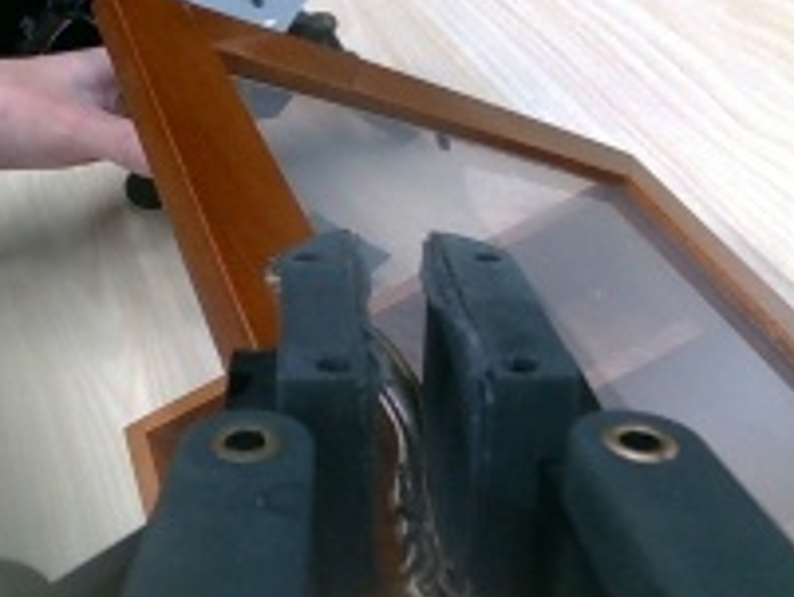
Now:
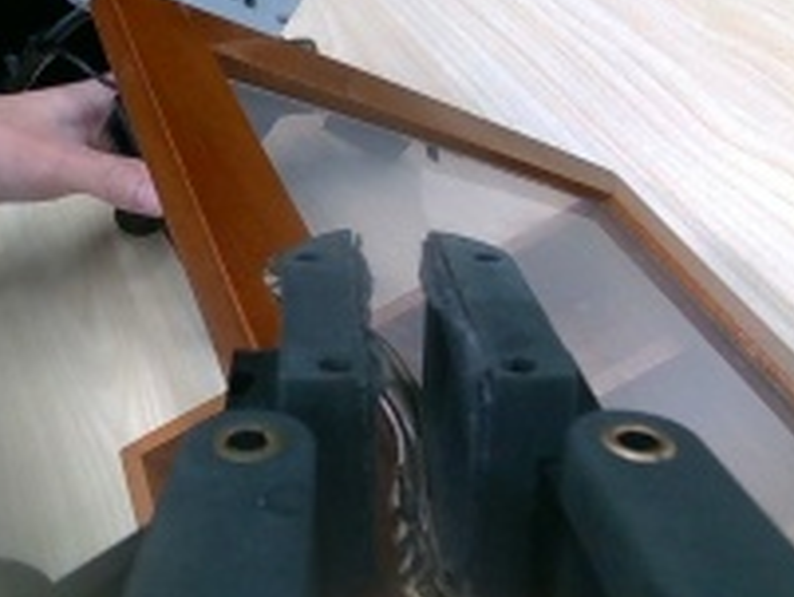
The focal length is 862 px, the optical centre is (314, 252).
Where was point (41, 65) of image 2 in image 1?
[58, 28]
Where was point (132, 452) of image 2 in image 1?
[138, 429]
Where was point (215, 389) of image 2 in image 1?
[225, 363]
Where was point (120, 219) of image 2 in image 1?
[131, 189]
